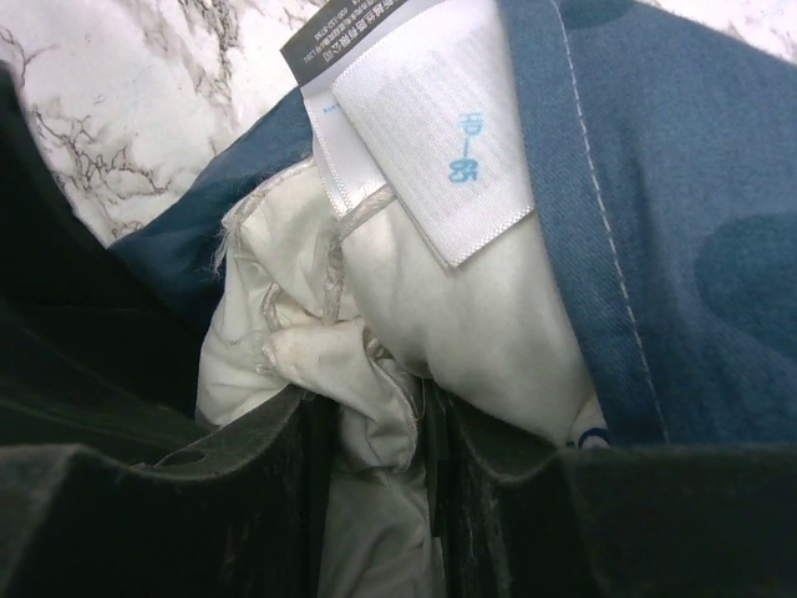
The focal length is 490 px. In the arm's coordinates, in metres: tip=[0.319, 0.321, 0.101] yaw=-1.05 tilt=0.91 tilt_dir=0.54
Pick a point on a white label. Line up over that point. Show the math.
White label: at (422, 125)
Going straight down, the gripper lands at: (378, 361)
Gap right in the image ≈ 0.012 m
Gap up in the image ≈ 0.051 m
Image right, in the arm's axes = (cos(yaw), sin(yaw)) = (cos(-1.05), sin(-1.05)) = (0.498, -0.867)
Image up, in the arm's axes = (-sin(yaw), cos(yaw)) = (0.867, 0.498)
Move = gap right · image right + gap up · image up = 0.012 · (0.498, -0.867) + 0.051 · (0.867, 0.498) = (0.050, 0.015) m
Target = tip + move = (0.319, 0.321) + (0.050, 0.015) = (0.369, 0.336) m
Distance to move = √(0.050² + 0.015²) = 0.052 m
Lined up before moving (within 0.02 m)? 0.052 ≥ 0.02, so no
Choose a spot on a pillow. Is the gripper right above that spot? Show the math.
Pillow: at (497, 323)
Going straight down, the gripper lands at: (378, 361)
Gap right in the image ≈ 0.024 m
Gap up in the image ≈ 0.012 m
Image right, in the arm's axes = (cos(yaw), sin(yaw)) = (cos(-1.05), sin(-1.05)) = (0.498, -0.867)
Image up, in the arm's axes = (-sin(yaw), cos(yaw)) = (0.867, 0.498)
Move = gap right · image right + gap up · image up = 0.024 · (0.498, -0.867) + 0.012 · (0.867, 0.498) = (0.022, -0.015) m
Target = tip + move = (0.319, 0.321) + (0.022, -0.015) = (0.341, 0.306) m
Distance to move = √(0.022² + (-0.015)²) = 0.027 m
Lined up (within 0.02 m)? 0.027 ≥ 0.02, so no
